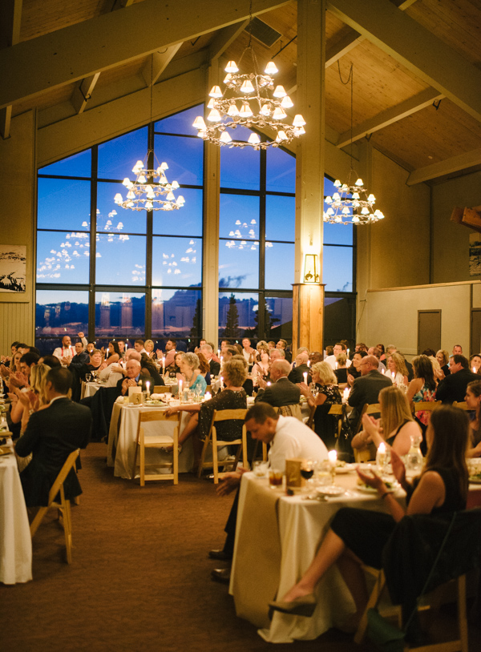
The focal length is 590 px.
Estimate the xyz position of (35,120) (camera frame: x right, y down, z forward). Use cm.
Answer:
(-459, -461, 1317)

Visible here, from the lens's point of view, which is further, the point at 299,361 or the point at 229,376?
the point at 299,361

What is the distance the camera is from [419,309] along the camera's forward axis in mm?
14344

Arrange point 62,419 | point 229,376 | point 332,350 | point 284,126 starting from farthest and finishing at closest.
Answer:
point 332,350 → point 284,126 → point 229,376 → point 62,419

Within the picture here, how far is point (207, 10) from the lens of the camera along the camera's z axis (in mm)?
10680

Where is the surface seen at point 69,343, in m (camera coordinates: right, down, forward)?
(-3.23, 0.33, 11.09)

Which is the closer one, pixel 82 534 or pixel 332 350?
pixel 82 534

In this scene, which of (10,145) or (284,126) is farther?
(10,145)

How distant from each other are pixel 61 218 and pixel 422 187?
10.1 meters

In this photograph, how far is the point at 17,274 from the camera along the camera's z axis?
13242mm

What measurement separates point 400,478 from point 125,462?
3636 millimetres

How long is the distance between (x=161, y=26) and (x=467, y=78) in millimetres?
6351

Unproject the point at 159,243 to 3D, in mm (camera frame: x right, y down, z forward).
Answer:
(-2063, -2083, 14898)

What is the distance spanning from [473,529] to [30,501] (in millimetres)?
2652

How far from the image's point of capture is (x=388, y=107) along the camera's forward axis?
14.5 metres

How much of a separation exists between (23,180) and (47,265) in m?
2.05

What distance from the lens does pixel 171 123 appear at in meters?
14.9

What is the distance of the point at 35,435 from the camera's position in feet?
12.4

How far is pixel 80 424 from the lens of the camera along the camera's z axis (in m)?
3.90

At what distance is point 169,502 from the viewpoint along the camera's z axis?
5.29 meters

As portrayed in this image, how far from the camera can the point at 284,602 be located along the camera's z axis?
2803 mm

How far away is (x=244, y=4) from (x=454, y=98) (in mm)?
4672

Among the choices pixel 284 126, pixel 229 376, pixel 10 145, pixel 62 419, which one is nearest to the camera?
pixel 62 419
